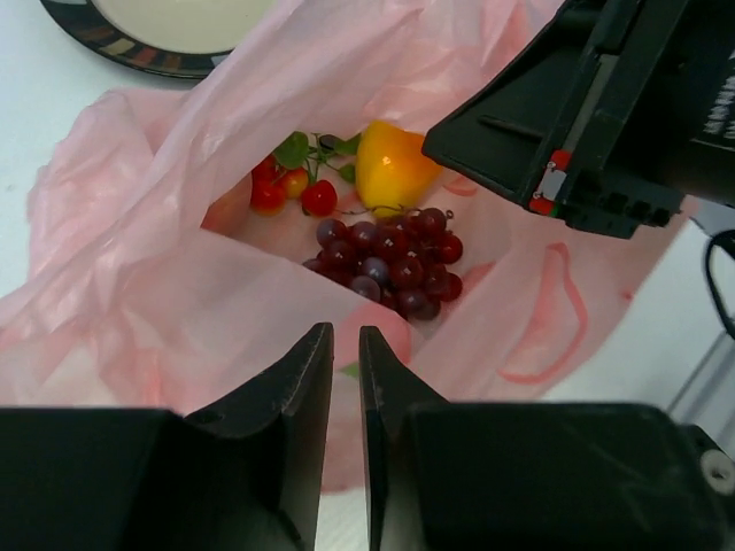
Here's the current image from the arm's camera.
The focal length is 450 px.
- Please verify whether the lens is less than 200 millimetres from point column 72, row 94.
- No.
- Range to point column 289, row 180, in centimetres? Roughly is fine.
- 31 centimetres.
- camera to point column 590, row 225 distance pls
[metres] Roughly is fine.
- 0.16 metres.
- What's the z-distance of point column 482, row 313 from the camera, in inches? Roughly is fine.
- 9 inches.
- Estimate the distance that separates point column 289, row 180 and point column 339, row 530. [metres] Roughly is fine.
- 0.23 metres.
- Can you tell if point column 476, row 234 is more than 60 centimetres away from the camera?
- No.
